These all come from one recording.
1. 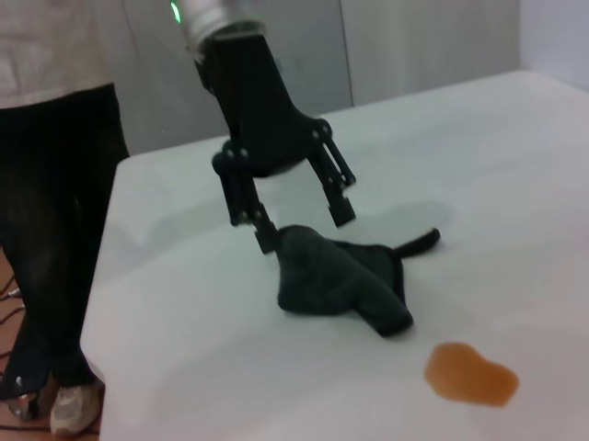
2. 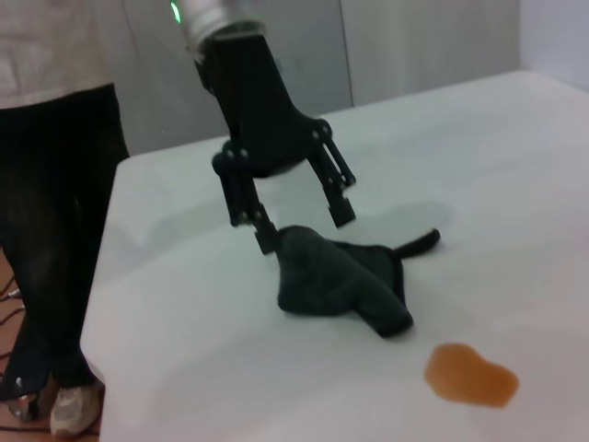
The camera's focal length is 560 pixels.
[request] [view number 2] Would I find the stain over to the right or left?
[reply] right
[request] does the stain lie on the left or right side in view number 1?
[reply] right
